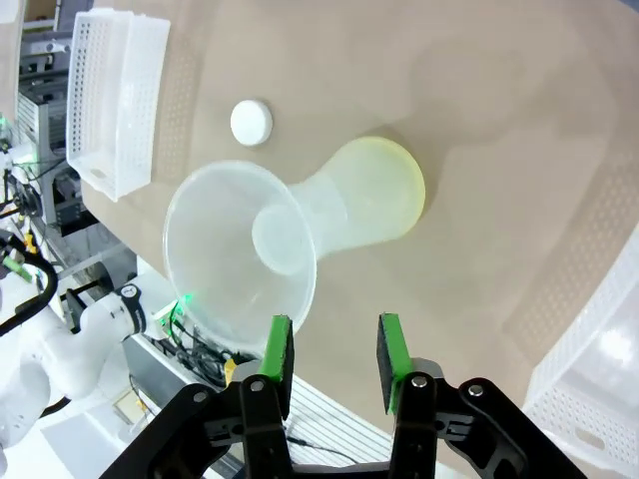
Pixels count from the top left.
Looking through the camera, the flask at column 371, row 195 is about 270 millimetres away.
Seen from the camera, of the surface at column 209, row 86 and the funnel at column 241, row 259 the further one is the surface at column 209, row 86.
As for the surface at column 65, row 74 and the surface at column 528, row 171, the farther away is the surface at column 65, row 74.
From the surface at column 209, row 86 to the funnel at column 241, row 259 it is 307 millimetres.
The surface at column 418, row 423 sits 87 millimetres from the camera.
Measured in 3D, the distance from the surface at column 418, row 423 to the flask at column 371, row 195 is 202 millimetres.
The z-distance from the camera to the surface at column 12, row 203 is 1471 millimetres.
